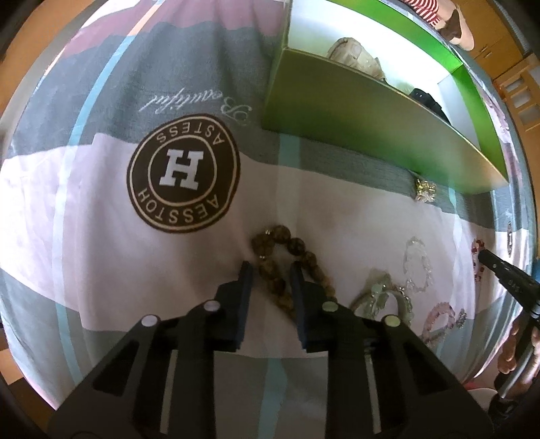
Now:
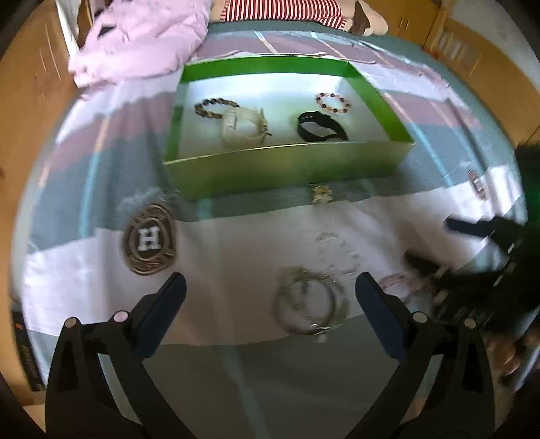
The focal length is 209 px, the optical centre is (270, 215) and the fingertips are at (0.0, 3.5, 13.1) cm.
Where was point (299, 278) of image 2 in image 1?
[385, 288]
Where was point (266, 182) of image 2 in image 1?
[373, 146]
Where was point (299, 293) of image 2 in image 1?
[375, 304]
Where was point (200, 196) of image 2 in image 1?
[286, 128]
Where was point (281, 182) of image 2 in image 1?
[386, 154]
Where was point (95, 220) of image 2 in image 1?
[98, 120]
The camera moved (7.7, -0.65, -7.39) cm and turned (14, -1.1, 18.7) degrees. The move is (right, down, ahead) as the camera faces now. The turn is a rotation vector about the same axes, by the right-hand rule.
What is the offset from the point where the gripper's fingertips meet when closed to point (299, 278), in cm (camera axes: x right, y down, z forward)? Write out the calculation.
Same point in image 1: (385, 288)
Lens distortion: too large to triangulate
Depth ≈ 19.5 cm
Right of the camera ≈ 2.9 cm
Down from the camera ≈ 6.2 cm
Offset = (right, down, depth) - fingertips = (2.9, 6.2, 19.5) - (0.0, 3.5, 13.1) = (2.9, 2.7, 6.4) cm
Is that point where the fingertips would close? no
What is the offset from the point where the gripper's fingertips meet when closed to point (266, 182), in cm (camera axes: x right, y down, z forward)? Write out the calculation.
Same point in image 1: (373, 146)
Lens distortion: too large to triangulate
Depth ≈ 21.9 cm
Right of the camera = (x - centre x) * depth / focal length = (266 - 270) * 21.9 / 209 = -0.4 cm
Down from the camera = (y - centre y) * depth / focal length = (182 - 215) * 21.9 / 209 = -3.5 cm
Offset = (right, down, depth) - fingertips = (-0.4, -3.5, 21.9) - (0.0, 3.5, 13.1) = (-0.4, -7.0, 8.8) cm
Is that point where the fingertips would close? no
